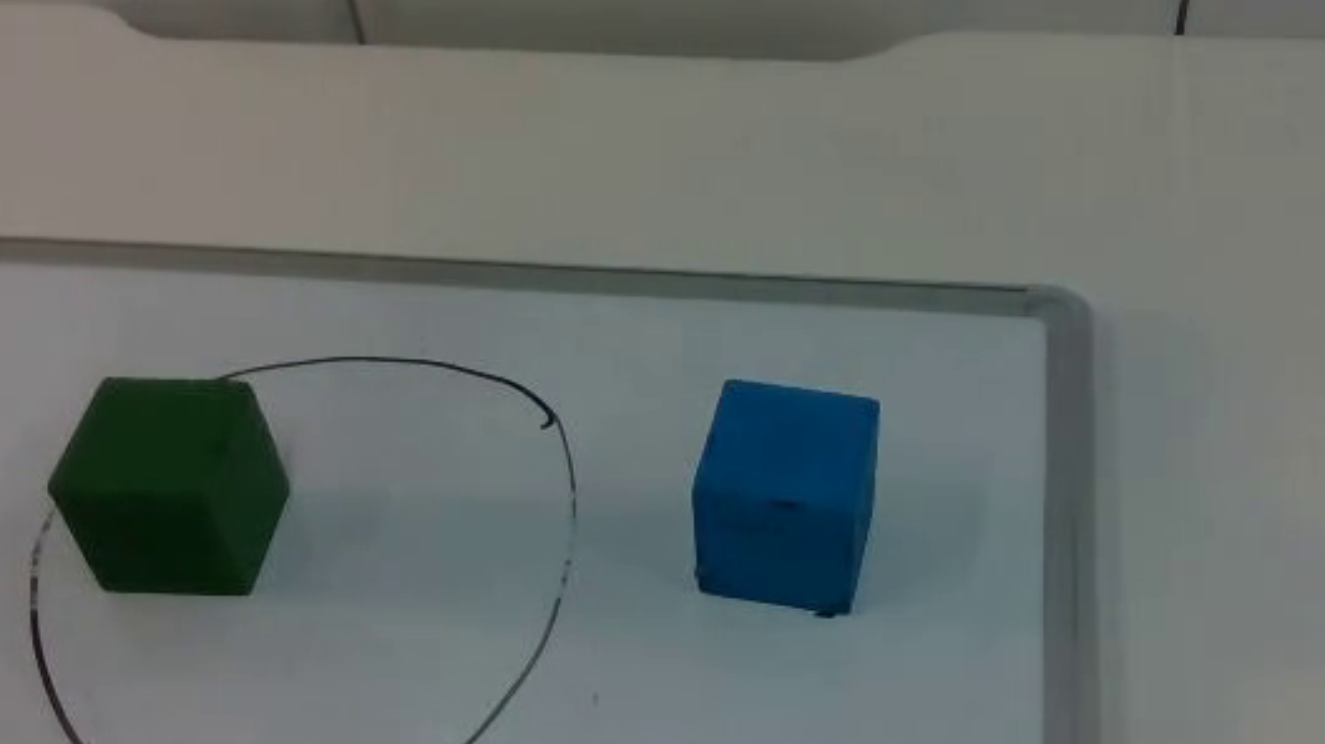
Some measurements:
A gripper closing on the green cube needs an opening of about 0.076 meters.
